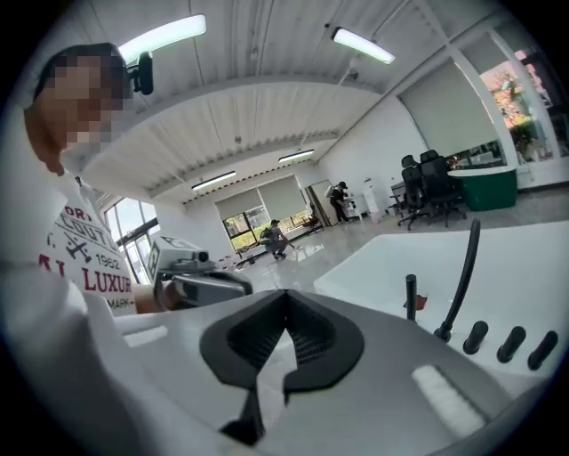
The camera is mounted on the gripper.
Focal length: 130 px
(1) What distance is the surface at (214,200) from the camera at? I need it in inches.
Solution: ~166.8 inches.
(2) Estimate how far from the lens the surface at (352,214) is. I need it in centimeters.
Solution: ~413.4 centimeters.
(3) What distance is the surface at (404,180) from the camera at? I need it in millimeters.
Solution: ~1598 millimeters.
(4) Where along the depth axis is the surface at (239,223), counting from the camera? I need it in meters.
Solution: ~4.458 meters.
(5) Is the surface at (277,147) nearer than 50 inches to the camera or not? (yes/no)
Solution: No.
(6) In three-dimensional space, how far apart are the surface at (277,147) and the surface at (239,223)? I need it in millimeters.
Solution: ~2761 millimeters.
